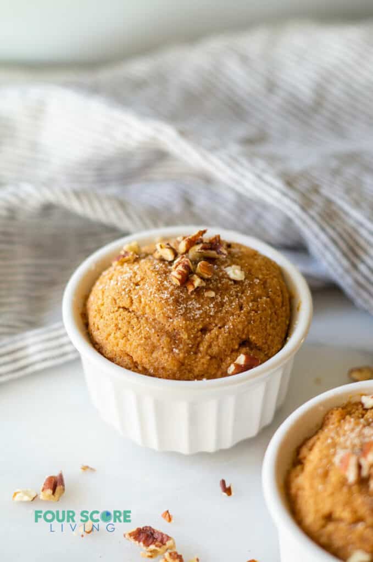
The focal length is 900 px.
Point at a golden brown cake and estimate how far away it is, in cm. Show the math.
Location: (189, 308)
Endpoints: (88, 313), (288, 304)
Size in the image = sqrt((288 - 88)^2 + (313 - 304)^2) = 200 px
Real size: about 7.1 cm
Distance from the camera = focal length * real size / size in the image = 900 * 7.1 / 200 = 31.9 cm
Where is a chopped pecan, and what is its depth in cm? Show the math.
Location: (150, 541)
Endpoints: (125, 533), (174, 548)
Size in the image = sqrt((174 - 125)^2 + (548 - 533)^2) = 51 px
Real size: about 1.7 cm
Distance from the camera = focal length * real size / size in the image = 900 * 1.7 / 51 = 30.0 cm
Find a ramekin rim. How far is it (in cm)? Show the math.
Location: (199, 383)
Endpoints: (62, 309), (310, 316)
Size in the image = sqrt((310 - 62)^2 + (316 - 309)^2) = 248 px
Real size: about 8.9 cm
Distance from the camera = focal length * real size / size in the image = 900 * 8.9 / 248 = 32.3 cm
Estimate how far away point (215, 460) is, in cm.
32.9
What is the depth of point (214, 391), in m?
0.300
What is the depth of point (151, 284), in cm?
32.2
